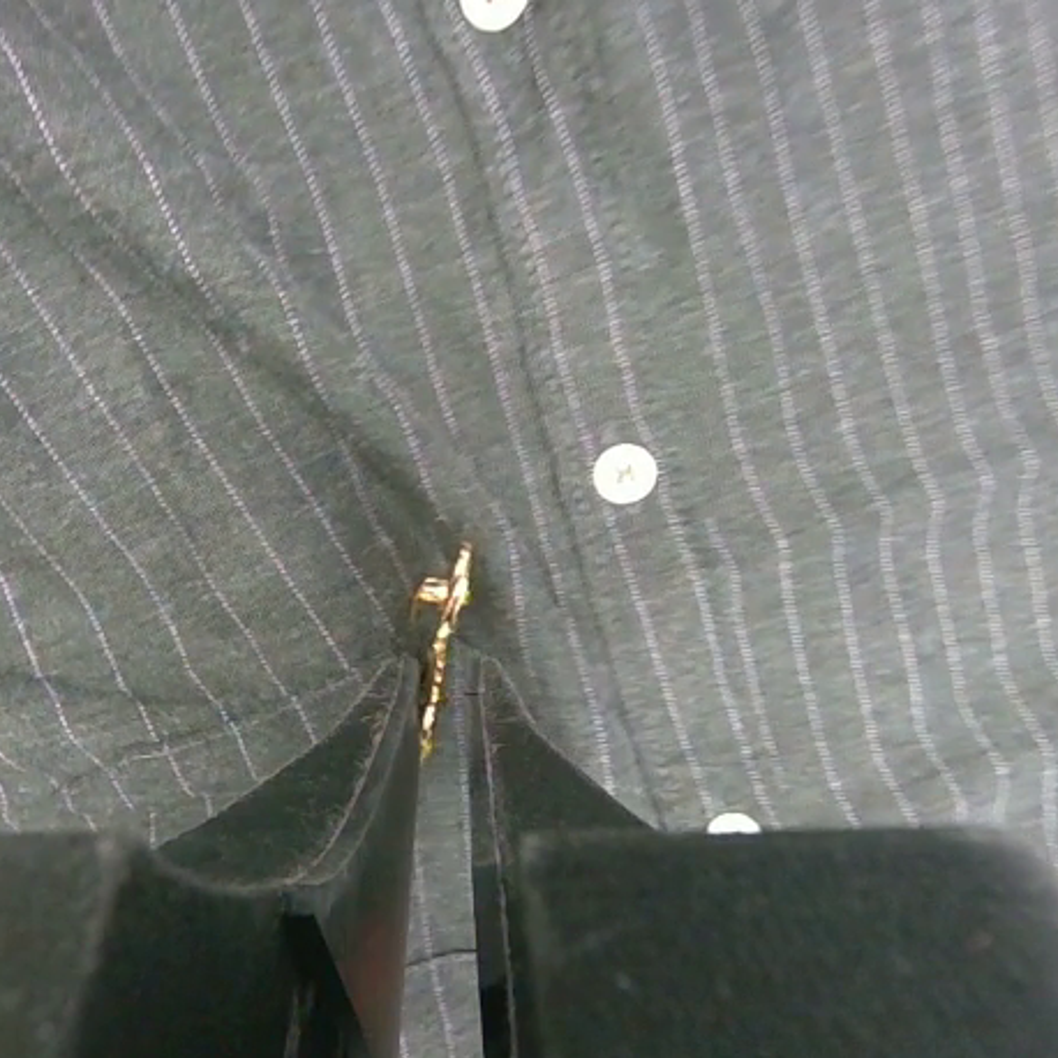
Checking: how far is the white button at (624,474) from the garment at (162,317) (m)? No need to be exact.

0.09

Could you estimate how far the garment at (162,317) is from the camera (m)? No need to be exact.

0.16

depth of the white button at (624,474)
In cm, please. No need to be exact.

18

